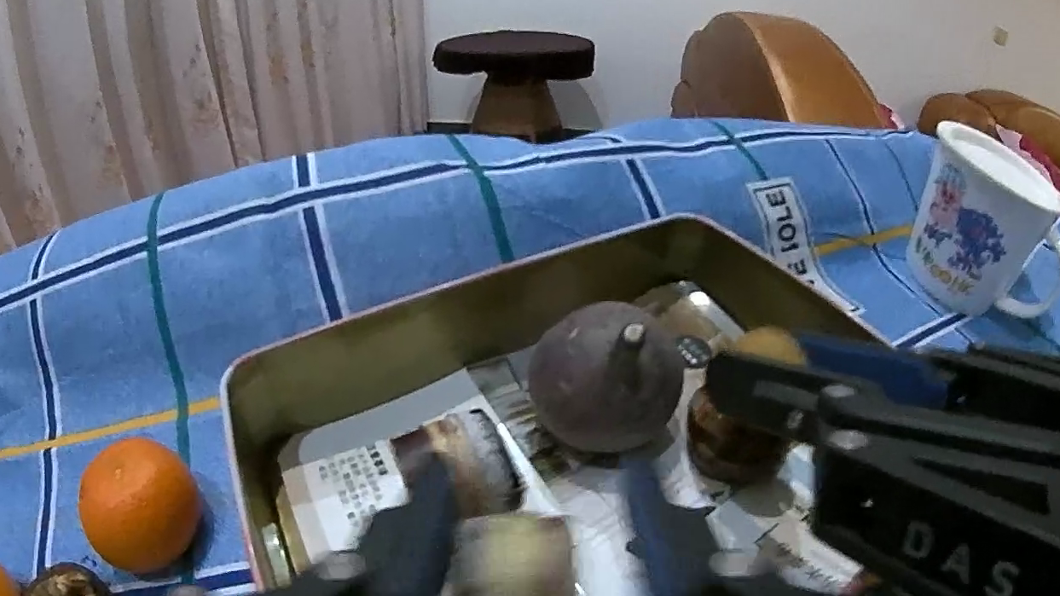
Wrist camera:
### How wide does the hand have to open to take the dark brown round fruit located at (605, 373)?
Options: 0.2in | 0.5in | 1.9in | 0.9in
1.9in

